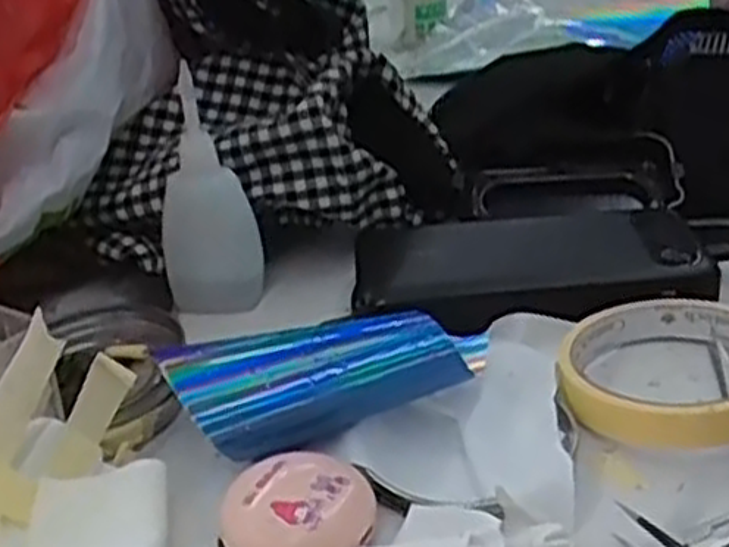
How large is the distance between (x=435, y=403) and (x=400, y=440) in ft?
0.08

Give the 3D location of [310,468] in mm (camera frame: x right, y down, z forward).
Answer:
(-17, 63, 336)

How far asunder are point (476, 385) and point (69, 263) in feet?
0.76

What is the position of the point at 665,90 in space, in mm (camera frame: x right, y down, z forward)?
(166, -101, 561)

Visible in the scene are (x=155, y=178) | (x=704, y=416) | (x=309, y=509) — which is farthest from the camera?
(x=155, y=178)

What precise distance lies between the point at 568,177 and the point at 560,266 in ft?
0.34

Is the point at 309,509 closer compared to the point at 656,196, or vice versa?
the point at 309,509

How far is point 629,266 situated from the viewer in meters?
0.44

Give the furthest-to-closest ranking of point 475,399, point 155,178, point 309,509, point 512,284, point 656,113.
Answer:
point 656,113, point 155,178, point 512,284, point 475,399, point 309,509

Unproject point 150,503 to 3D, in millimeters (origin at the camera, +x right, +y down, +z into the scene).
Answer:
(-69, 74, 335)

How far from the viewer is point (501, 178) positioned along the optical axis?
545 millimetres

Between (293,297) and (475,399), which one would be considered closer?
(475,399)

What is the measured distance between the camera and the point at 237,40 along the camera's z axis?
52.3 cm

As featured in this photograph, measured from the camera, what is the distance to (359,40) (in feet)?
1.93

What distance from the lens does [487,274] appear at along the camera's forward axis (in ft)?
1.49

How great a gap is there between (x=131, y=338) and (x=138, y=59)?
0.15m

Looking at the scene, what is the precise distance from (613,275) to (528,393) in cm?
8.2

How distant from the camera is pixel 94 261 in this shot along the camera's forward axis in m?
0.51

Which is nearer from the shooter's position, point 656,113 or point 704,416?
point 704,416

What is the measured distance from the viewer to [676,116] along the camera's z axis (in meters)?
0.56

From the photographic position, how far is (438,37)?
2.644 feet

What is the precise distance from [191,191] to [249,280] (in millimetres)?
50

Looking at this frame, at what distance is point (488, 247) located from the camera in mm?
470
